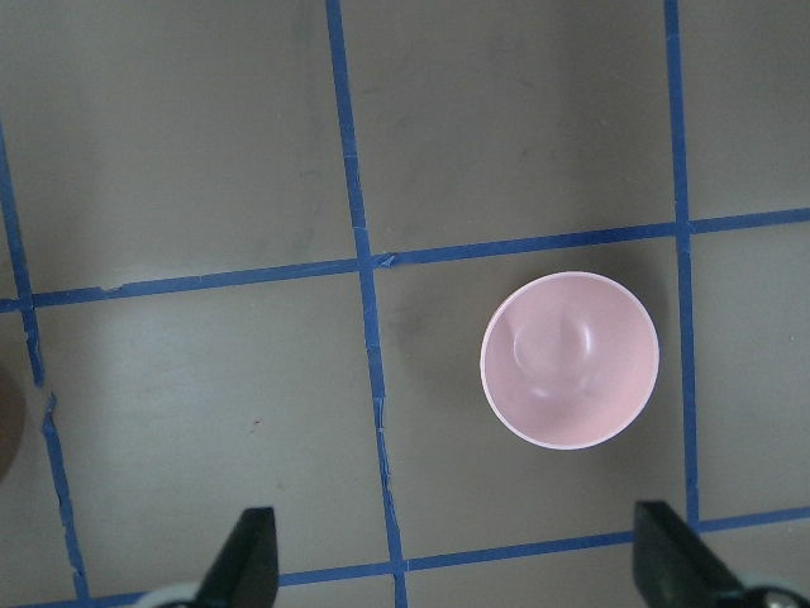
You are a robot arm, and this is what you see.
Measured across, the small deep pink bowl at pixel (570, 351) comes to 4.9 inches.
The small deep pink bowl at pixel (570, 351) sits 17.3 inches from the camera.
